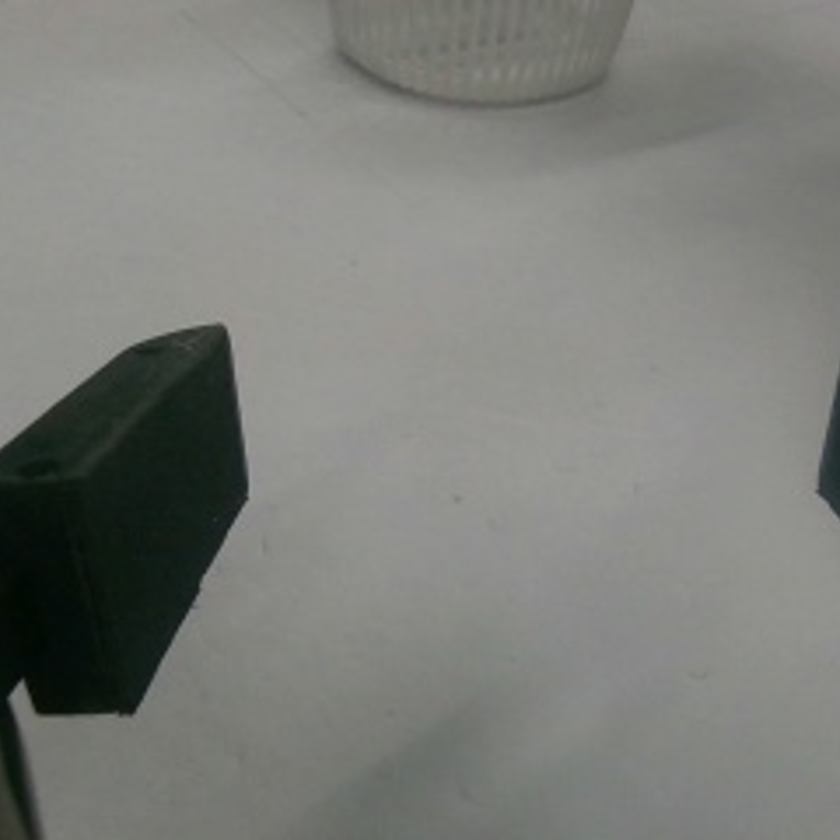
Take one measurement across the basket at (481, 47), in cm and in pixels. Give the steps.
Real span ≈ 11.6 cm
Opposite edges: (337, 52), (617, 52)
Span in the image = 617 - 337 = 280 px
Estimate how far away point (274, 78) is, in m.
0.296
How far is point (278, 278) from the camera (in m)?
0.214
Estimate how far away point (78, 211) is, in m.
0.222
